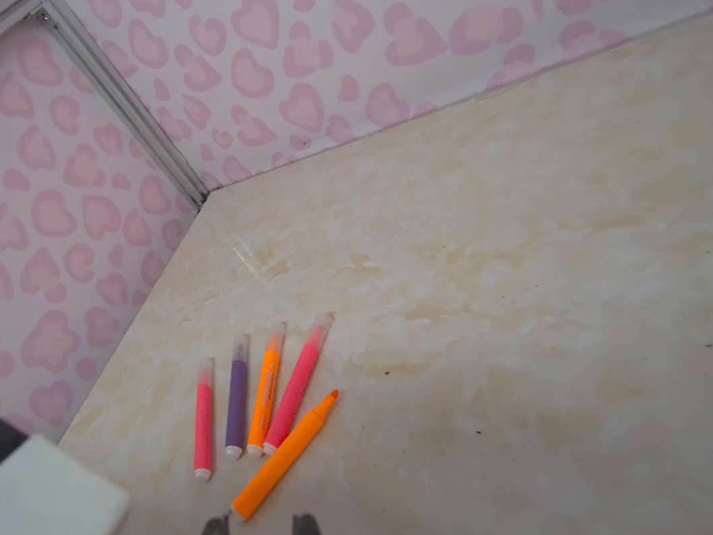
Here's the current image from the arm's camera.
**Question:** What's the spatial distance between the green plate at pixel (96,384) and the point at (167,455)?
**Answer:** Not in the image.

